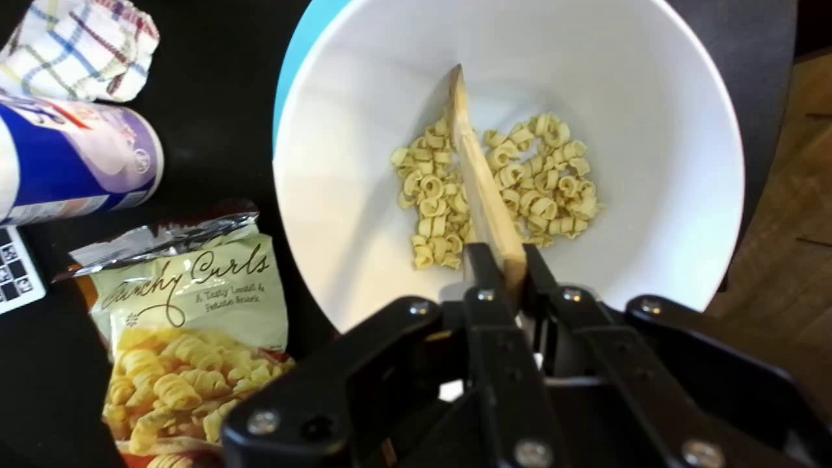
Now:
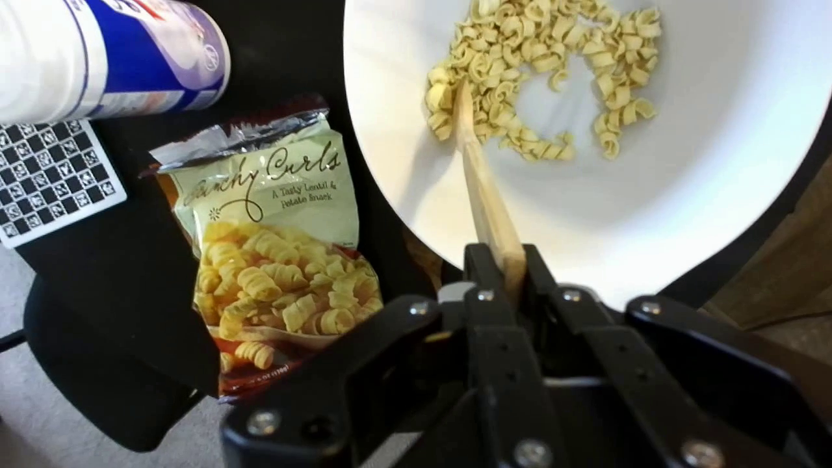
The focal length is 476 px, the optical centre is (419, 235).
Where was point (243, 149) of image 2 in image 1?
[171, 249]
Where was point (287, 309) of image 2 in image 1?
[208, 417]
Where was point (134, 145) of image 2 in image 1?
[57, 241]
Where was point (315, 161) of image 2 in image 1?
[243, 264]
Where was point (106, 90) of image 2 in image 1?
[16, 203]
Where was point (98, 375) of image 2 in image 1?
out of view
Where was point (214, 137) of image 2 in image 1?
[140, 237]
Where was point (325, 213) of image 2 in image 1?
[252, 316]
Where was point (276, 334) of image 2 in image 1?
[196, 444]
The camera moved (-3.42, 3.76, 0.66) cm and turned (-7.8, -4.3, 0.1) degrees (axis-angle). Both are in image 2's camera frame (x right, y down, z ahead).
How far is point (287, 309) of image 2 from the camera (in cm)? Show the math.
Same point in image 1: (208, 417)
Lens distortion: small
Without the rotation = (208, 417) rotated by (7.8, 4.3, -0.1) degrees = (257, 342)
Shift in y = 342 − 309 = 33 px
Pixels from centre = 342 − 235 = 107 px
Depth = (focal length × move down − pixels from centre × move ahead) / shift = (476 × 3.76 − 107 × 0.66) / 33 = (1789.76 − 70.62) / 33 = 1719.14 / 33 = 52.1 cm
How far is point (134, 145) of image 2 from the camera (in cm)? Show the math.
Same point in image 1: (57, 241)
Lens distortion: small
Without the rotation = (57, 241) rotated by (7.8, 4.3, -0.1) degrees = (108, 178)
Shift in y = 178 − 145 = 33 px
Pixels from centre = 178 − 235 = -57 px
Depth = (focal length × move down − pixels from centre × move ahead) / shift = (476 × 3.76 − (-57) × 0.66) / 33 = (1789.76 − (-37.62)) / 33 = 1827.38 / 33 = 55.4 cm
